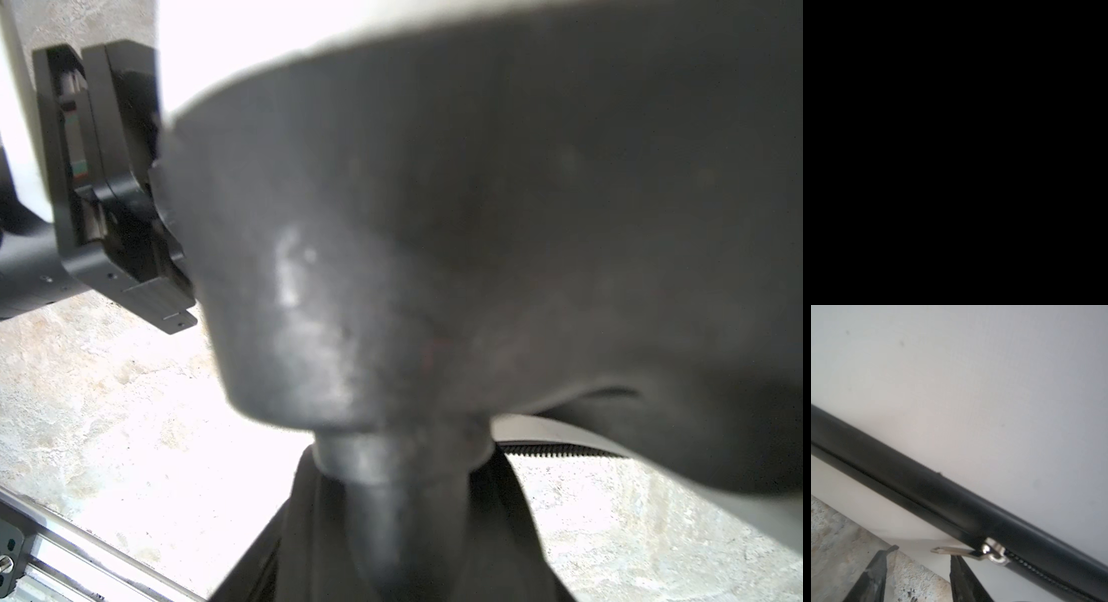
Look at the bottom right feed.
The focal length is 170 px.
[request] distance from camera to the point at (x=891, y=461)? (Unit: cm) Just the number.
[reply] 6.0
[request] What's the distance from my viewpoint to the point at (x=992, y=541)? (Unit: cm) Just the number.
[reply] 7.1
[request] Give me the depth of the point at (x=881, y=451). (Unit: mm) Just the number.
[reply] 59
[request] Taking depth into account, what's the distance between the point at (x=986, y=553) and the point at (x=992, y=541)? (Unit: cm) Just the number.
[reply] 0.7
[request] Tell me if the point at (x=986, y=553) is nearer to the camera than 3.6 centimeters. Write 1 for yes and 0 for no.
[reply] 0
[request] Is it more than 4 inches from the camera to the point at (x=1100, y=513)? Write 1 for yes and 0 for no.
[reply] 0
